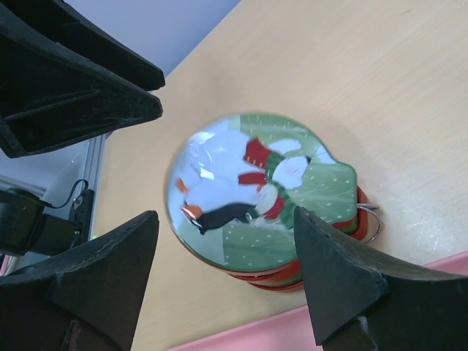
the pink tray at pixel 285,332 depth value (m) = 0.197
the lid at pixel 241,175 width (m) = 0.115
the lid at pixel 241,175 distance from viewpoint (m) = 0.198
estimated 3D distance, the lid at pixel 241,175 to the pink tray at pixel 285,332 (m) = 0.112
